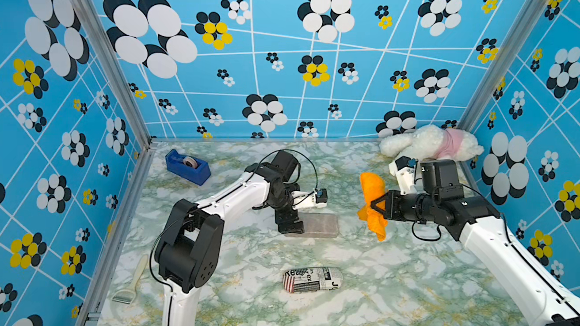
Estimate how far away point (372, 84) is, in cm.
109.0
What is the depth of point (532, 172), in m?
0.898
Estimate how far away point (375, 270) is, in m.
0.909
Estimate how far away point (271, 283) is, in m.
0.884
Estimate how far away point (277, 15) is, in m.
0.923
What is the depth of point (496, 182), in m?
1.053
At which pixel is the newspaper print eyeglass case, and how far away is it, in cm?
(301, 279), 86.0 cm
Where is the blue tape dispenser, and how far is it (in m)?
(197, 172), 1.058 m
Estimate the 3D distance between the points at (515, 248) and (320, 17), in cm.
73.9
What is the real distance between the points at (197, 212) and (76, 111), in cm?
57.0
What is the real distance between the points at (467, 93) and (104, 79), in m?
1.185
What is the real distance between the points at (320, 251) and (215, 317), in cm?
33.5
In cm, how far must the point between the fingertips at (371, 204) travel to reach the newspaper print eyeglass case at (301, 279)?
26.9
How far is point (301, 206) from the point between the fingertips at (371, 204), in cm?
17.5
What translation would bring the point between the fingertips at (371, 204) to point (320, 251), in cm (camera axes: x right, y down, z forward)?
-11.2, 15.0, 12.7
